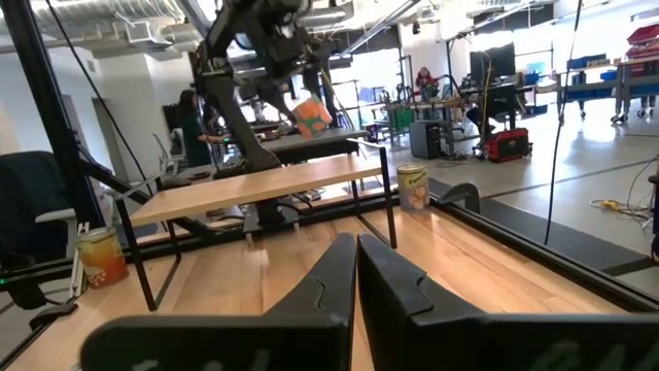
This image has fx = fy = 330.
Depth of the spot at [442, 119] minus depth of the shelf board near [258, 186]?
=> Looks like 4438 mm.
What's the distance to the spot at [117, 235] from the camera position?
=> Depth: 704 mm.
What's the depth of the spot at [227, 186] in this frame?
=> 599 mm.
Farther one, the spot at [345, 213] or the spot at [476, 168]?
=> That would be the spot at [476, 168].
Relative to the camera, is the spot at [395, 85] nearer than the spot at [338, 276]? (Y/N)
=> N
